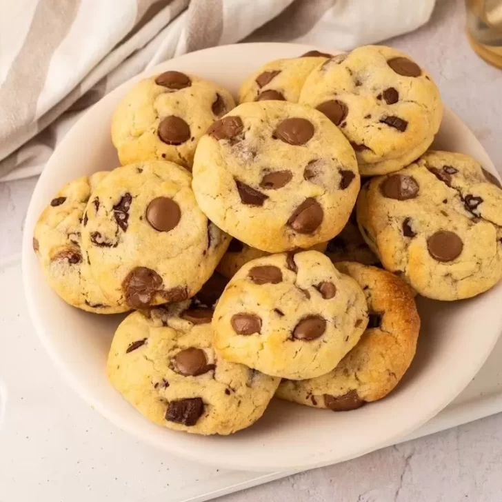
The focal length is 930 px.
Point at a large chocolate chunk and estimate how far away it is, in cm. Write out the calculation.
Position in the image: (294, 131)
Endpoints: (272, 134), (314, 129)
Apparent size = sqrt((314 - 272)^2 + (134 - 129)^2) = 42 px
Actual size: about 1.6 cm
Depth = focal length * actual size / apparent size = 930 * 1.6 / 42 = 35.4 cm
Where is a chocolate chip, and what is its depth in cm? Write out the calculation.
Position in the image: (141, 287)
Endpoints: (130, 306), (151, 269)
Apparent size = sqrt((151 - 130)^2 + (306 - 269)^2) = 43 px
Actual size: about 1.6 cm
Depth = focal length * actual size / apparent size = 930 * 1.6 / 43 = 34.6 cm
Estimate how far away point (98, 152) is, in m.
0.406
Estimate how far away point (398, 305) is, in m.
0.356
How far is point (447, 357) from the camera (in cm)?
35.6
